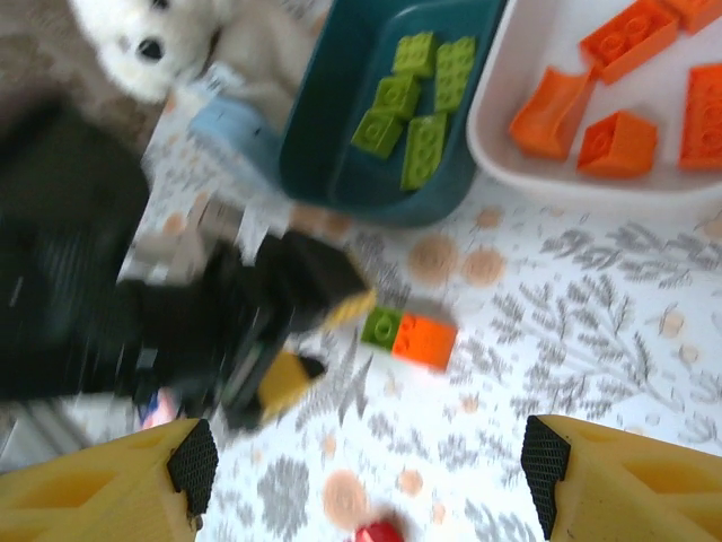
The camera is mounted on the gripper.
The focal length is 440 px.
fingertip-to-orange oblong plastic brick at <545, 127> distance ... 0.268 m
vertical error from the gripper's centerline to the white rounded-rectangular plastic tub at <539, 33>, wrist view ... 0.095 m up
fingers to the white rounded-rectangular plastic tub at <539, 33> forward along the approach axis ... 0.307 m
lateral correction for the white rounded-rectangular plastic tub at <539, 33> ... right
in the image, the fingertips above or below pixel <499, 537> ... above
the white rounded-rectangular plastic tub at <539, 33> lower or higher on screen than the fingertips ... higher
